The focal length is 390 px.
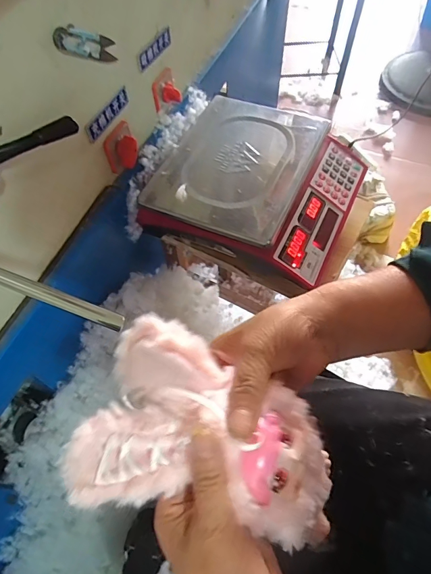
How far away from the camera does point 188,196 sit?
1.984 ft

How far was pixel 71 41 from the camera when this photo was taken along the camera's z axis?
0.444 m

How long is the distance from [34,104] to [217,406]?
1.269 feet

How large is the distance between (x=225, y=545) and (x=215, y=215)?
1.472 feet

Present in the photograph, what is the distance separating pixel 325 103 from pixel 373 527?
1548mm

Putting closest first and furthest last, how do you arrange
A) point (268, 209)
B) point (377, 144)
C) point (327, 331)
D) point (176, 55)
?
point (327, 331)
point (268, 209)
point (176, 55)
point (377, 144)

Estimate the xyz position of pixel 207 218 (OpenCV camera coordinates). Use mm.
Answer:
(-12, -103, 587)

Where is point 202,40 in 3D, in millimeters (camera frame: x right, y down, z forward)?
(-25, -464, 735)

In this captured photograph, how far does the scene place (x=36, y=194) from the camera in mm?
477

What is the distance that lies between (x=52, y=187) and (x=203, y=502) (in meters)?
0.423

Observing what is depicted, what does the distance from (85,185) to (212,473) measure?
46.1cm

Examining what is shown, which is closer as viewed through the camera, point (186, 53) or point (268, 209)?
point (268, 209)

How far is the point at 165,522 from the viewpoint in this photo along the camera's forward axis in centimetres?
23.6

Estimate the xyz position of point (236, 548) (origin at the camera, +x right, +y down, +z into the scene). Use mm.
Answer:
(11, 144, 216)

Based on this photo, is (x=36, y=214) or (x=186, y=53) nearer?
(x=36, y=214)

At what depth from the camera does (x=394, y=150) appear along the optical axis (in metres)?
1.417

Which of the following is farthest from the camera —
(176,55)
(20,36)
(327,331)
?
(176,55)

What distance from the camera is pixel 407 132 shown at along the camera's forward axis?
1.445m

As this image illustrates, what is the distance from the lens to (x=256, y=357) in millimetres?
250

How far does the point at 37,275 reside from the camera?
51.9 centimetres

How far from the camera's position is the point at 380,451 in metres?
0.390

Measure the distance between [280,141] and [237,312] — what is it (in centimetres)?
34.3

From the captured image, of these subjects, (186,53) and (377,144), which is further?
(377,144)
